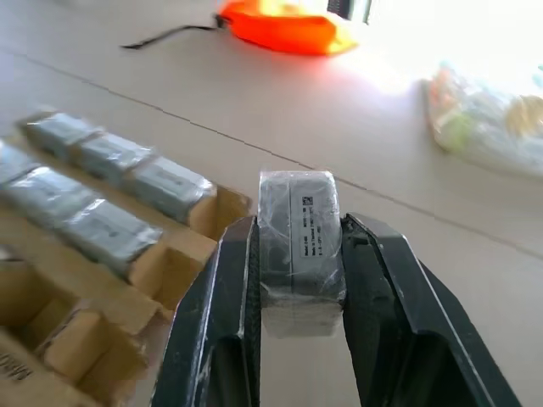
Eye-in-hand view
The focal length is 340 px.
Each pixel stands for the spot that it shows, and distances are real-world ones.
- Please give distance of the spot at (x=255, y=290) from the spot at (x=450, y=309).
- 1.5 in.
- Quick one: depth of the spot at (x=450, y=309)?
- 2.4 in.
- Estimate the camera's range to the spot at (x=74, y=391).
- 5.0 in.
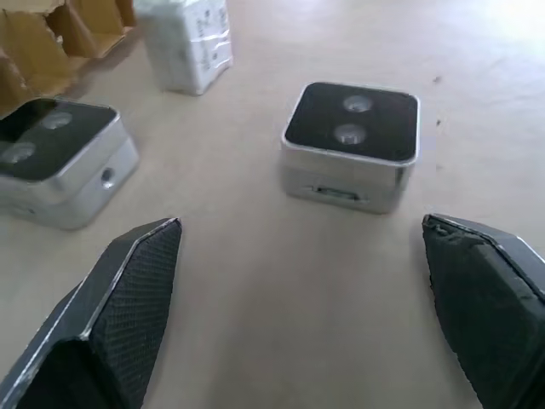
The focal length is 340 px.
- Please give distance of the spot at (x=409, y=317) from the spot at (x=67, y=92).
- 7.0 in.
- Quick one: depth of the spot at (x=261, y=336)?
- 3.3 in.
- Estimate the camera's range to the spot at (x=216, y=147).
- 5.3 in.
